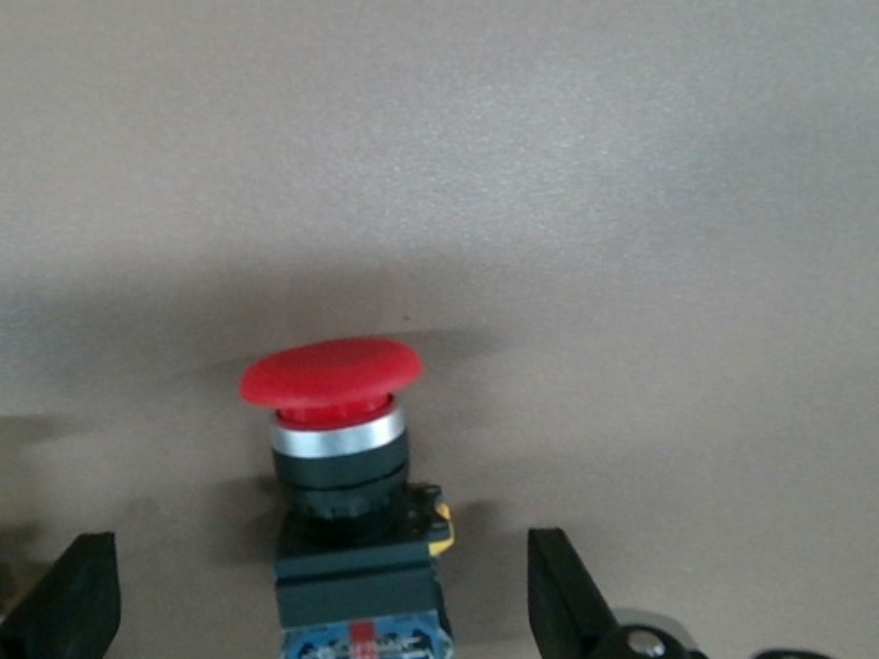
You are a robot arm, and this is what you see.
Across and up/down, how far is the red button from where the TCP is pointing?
0.3 centimetres right and 4.1 centimetres up
